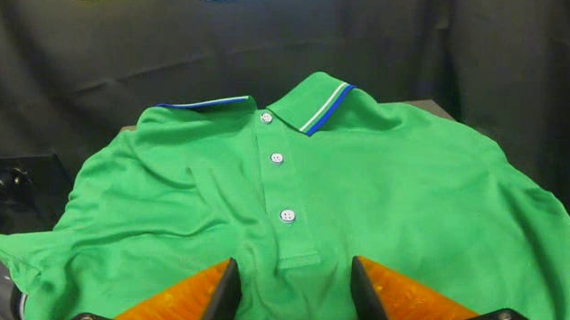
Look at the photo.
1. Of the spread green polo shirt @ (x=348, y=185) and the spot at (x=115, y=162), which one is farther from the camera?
The spot at (x=115, y=162), it's more distant.
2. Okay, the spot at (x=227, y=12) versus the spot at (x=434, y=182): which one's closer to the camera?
The spot at (x=434, y=182), by the look of it.
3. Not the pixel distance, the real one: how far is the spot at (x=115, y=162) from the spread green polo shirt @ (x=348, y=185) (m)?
They're about 0.193 meters apart.
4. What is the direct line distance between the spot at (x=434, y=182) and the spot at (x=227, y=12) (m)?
About 0.703 meters, straight-line.
